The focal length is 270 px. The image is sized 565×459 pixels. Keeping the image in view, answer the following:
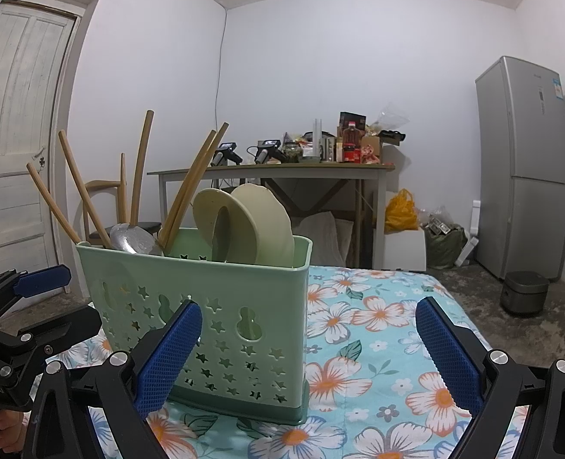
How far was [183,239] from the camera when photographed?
0.211 meters

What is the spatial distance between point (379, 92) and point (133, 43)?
2076mm

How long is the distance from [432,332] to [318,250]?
1501 mm

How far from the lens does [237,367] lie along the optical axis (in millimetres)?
156

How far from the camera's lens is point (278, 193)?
2127mm

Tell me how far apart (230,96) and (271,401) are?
9.145ft

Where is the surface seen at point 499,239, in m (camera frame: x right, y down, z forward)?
(1.538, 0.077, 1.418)

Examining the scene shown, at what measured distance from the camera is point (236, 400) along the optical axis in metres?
0.165

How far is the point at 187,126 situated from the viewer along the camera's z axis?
2.205m

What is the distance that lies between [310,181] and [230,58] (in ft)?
5.596

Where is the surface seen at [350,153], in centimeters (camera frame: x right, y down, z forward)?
(37.3, -43.0, 140.7)

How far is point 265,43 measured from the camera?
2.237 meters

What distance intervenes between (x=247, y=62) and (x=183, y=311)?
2861 mm

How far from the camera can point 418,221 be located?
1.850m

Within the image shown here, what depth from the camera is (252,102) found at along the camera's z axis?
2376 mm

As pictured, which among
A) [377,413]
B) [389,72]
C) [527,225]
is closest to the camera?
[377,413]

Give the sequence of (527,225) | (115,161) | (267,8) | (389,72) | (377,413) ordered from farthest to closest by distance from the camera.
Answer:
(267,8) → (389,72) → (115,161) → (527,225) → (377,413)

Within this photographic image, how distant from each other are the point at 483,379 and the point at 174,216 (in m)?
0.215

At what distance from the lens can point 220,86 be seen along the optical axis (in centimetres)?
247.9

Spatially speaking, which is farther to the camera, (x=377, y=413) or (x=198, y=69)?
(x=198, y=69)

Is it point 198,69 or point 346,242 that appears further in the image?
point 198,69

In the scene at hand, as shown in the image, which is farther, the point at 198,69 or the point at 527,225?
the point at 198,69

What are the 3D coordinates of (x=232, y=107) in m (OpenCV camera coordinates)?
(-0.530, -1.229, 2.463)
